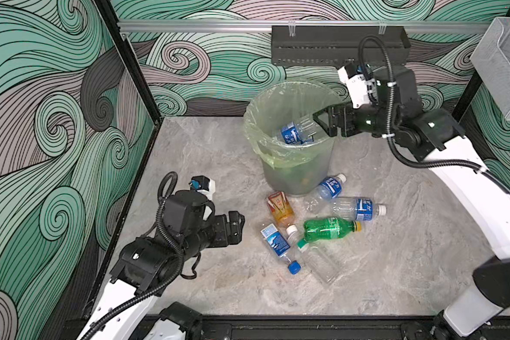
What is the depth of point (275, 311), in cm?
79.4
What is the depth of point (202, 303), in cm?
81.1
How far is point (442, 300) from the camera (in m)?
0.811
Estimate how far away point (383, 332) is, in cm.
77.4
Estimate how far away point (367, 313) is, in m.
0.796
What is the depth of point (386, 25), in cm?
95.4
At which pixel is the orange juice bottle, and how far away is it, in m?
(283, 212), 0.917 m
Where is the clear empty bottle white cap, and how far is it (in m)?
(323, 265), 0.865 m
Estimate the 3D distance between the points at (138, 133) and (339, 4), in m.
0.818
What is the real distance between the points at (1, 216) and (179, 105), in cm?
70.1
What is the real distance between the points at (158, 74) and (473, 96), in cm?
115.0
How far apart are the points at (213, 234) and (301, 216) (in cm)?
38.9
